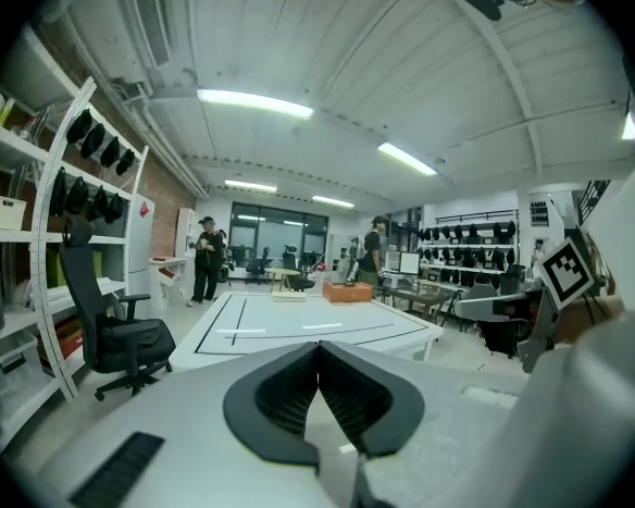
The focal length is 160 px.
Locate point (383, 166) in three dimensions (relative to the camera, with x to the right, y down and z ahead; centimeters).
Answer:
(137.1, -182.9, 306.7)

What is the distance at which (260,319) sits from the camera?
0.522 metres

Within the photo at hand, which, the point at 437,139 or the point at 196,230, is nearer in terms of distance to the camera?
the point at 437,139

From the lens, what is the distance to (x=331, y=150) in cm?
276.6

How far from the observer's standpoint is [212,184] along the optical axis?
14.199ft

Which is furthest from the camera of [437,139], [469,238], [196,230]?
[196,230]

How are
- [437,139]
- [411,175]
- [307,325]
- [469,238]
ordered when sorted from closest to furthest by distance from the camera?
[307,325] → [437,139] → [469,238] → [411,175]

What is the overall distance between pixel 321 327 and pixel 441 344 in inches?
88.14

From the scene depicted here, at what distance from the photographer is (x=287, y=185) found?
4322 millimetres

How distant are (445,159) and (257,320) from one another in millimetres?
3650

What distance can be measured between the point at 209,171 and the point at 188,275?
104.28 inches

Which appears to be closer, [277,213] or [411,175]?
[411,175]

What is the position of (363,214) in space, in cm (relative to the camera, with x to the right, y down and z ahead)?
(153.3, -130.8, 525.4)

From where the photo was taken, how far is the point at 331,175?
3776mm

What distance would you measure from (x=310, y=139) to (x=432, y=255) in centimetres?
331.6

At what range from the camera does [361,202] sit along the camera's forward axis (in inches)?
178.49

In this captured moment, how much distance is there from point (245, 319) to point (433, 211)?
8.580 meters

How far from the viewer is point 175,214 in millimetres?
3194

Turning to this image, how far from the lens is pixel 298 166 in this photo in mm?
3485

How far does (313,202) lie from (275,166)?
1711mm

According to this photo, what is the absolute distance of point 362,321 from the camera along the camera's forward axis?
58.3 centimetres

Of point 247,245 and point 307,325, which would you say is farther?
point 247,245

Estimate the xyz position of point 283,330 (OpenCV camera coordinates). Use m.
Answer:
(-0.105, 0.233, 0.467)
